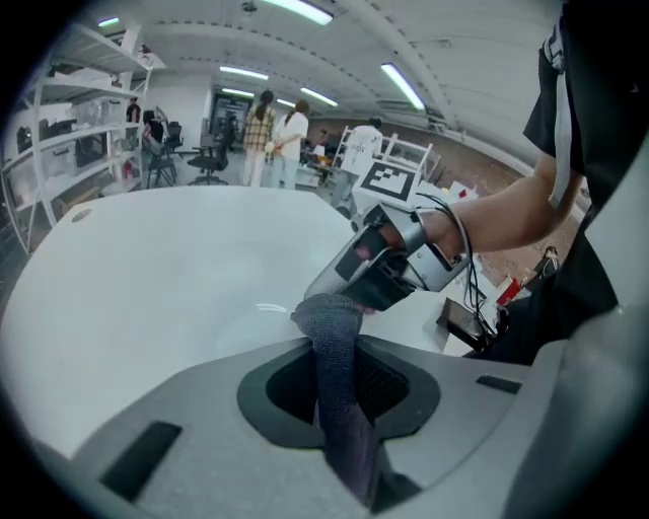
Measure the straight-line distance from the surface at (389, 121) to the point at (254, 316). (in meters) 5.867
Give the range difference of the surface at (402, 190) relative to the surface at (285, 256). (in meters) -0.122
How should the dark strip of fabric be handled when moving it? Grip it firmly, without yanking or snagging it
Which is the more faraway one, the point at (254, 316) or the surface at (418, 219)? point at (254, 316)
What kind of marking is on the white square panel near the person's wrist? A blocky black-and-white pattern
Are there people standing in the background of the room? Yes
